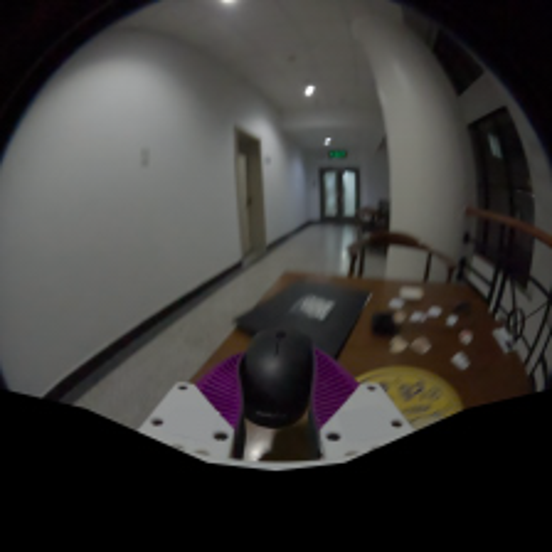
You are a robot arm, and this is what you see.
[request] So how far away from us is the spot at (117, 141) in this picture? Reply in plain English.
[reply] The spot at (117, 141) sits about 131.3 cm away.
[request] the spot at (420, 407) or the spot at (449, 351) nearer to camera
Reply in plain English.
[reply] The spot at (420, 407) is nearer the lens.
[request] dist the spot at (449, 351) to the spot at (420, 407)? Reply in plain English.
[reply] I get 18.9 cm.
